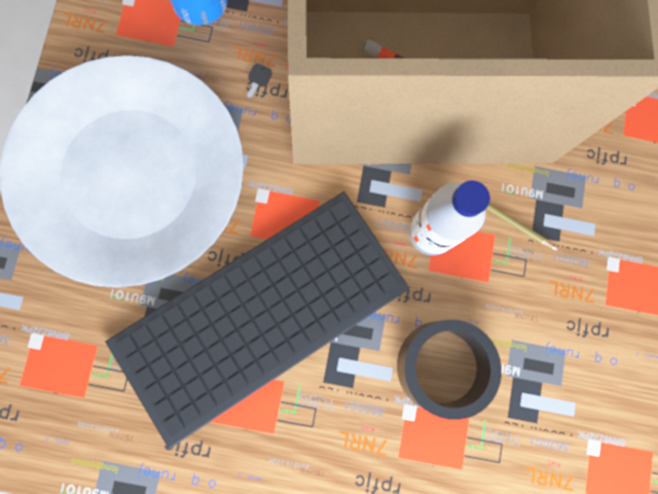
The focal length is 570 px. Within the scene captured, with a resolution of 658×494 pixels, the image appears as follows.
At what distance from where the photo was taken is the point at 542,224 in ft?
2.127

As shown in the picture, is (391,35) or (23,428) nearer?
(23,428)

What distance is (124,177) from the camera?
0.632m

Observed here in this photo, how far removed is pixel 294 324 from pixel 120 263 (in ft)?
0.643

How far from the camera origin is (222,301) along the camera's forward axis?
60.2cm

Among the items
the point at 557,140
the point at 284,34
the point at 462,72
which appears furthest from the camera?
the point at 284,34

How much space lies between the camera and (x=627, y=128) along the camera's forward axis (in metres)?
0.672

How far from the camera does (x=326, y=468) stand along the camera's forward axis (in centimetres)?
59.5

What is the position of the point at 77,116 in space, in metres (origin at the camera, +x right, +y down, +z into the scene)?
(-0.281, -0.145, 0.637)

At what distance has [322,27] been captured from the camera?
0.673 m

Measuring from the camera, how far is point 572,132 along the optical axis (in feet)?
1.842

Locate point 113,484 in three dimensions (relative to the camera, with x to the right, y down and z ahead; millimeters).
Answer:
(-221, 243, 584)

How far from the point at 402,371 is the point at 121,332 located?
294 mm

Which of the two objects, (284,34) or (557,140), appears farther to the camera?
(284,34)

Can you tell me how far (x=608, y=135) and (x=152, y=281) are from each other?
1.784 ft

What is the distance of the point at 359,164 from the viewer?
2.134 ft

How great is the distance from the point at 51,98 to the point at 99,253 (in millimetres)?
181
